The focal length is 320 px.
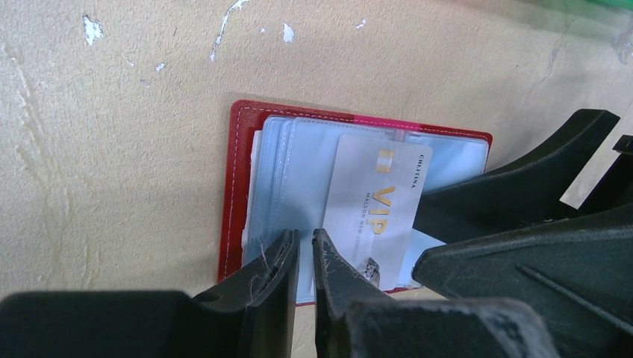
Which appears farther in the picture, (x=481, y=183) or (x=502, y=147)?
(x=502, y=147)

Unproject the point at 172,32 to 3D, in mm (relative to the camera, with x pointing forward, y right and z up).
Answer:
(119, -56, 56)

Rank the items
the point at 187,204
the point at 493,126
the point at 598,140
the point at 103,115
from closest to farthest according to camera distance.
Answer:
the point at 103,115, the point at 187,204, the point at 598,140, the point at 493,126

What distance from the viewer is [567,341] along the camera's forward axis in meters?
0.116

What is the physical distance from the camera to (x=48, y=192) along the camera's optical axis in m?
0.116

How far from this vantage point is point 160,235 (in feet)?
0.447

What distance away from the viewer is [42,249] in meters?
0.119

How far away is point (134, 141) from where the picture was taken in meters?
0.123

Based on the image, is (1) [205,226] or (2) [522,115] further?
(2) [522,115]

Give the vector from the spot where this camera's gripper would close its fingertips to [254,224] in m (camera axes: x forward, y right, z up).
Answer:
(-0.002, -0.022, 0.006)

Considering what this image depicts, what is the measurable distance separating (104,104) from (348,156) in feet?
0.326

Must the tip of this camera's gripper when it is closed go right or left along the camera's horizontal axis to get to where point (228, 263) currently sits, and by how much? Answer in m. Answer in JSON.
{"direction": "left", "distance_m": 0.036}

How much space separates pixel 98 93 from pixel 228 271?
0.091 meters

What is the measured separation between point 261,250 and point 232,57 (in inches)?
3.38

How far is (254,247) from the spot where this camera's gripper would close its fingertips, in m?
0.024

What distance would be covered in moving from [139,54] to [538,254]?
0.527 ft

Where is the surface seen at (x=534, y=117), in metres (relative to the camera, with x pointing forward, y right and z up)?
(0.221, 0.149, 0.045)

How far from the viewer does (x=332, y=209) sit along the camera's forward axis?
0.156m

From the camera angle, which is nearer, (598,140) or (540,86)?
(598,140)

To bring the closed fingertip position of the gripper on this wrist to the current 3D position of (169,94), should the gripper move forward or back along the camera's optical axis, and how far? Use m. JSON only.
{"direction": "back", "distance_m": 0.024}

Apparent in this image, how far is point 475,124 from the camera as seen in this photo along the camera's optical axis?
0.199 meters

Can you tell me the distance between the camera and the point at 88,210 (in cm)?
12.2

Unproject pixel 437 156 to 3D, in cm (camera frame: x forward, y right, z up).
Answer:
(17.8, 6.5, 1.4)

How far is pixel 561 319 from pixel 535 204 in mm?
77

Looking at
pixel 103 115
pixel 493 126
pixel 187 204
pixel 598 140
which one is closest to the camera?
pixel 103 115

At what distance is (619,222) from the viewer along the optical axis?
104 mm

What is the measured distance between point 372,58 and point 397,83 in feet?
0.066
